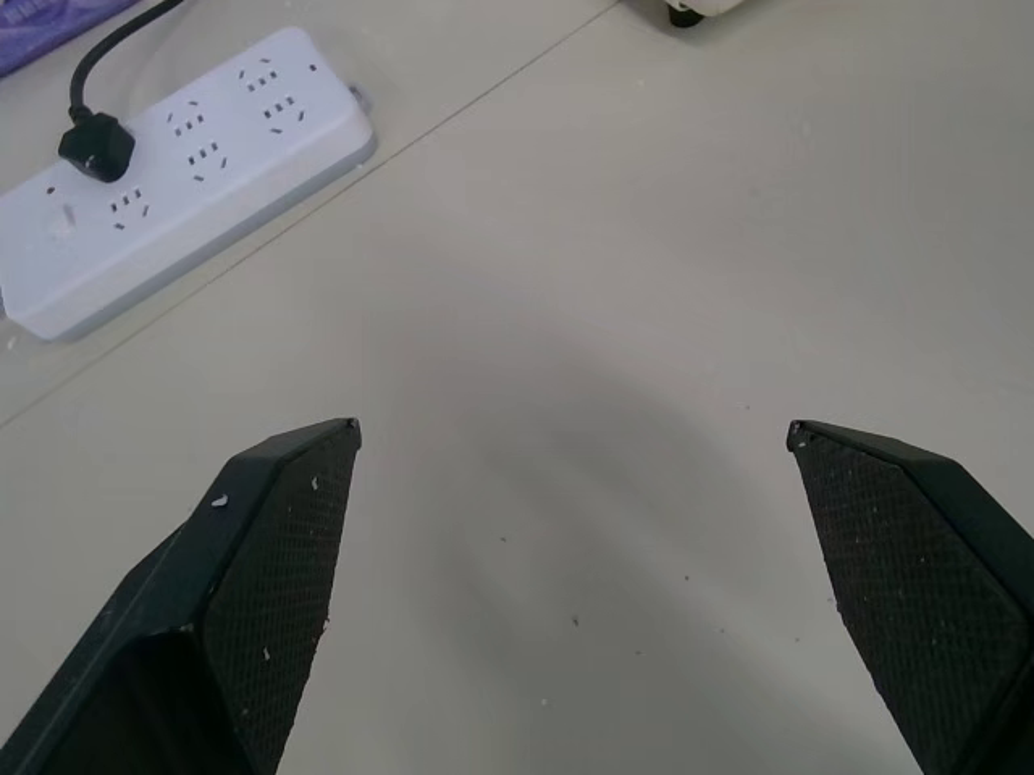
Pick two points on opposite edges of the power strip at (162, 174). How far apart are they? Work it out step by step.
Real span ≈ 7.8 cm
Endpoints: (132, 124), (211, 256)
Apparent span = √((211 − 132)² + (256 − 124)²) = 154 px
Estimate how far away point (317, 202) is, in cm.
30.7
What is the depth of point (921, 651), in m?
0.07
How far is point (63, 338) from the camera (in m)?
0.30
